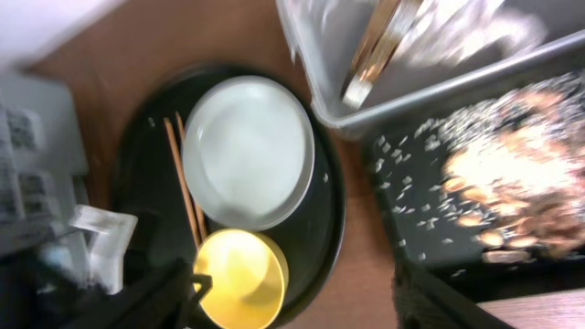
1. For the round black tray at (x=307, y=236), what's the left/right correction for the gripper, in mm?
Right: 20 mm.
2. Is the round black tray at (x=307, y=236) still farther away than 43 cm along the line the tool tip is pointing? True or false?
False.
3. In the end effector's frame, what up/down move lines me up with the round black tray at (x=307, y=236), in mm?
Down: 158 mm.
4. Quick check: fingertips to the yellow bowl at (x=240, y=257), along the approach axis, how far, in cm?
23.0 cm.
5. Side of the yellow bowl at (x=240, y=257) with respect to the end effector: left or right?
Left.
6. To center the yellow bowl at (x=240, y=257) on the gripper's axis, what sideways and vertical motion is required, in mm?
Left: 66 mm and down: 201 mm.
